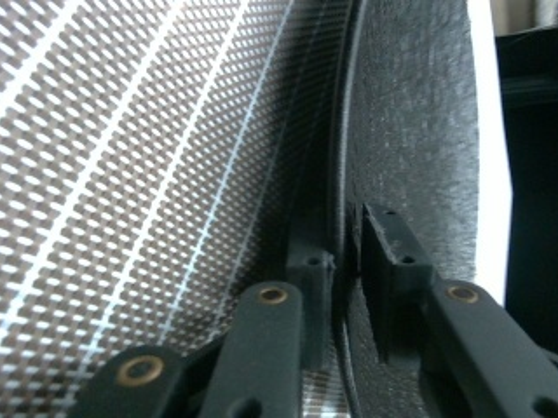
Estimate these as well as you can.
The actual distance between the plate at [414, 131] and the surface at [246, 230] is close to 0.113 m.
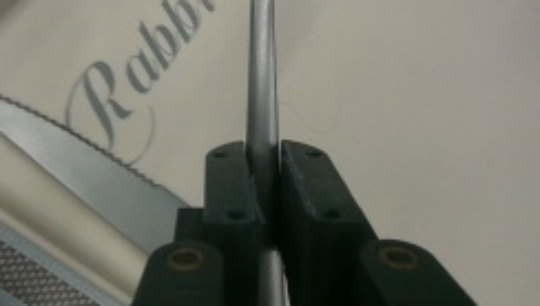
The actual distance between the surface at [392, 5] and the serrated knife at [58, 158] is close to 0.152 m.
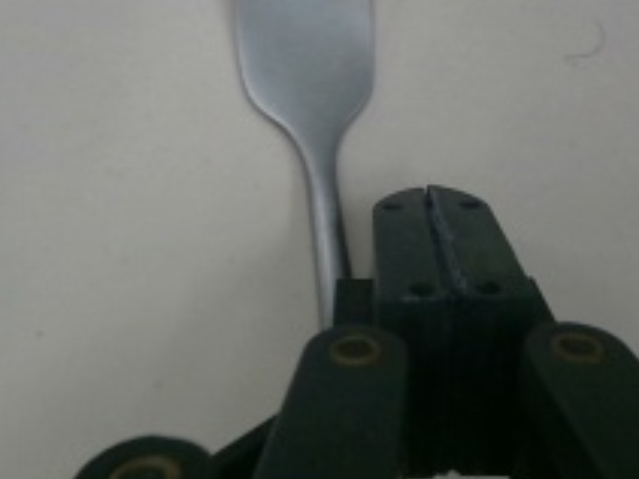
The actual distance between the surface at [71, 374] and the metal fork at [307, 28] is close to 0.069 m.
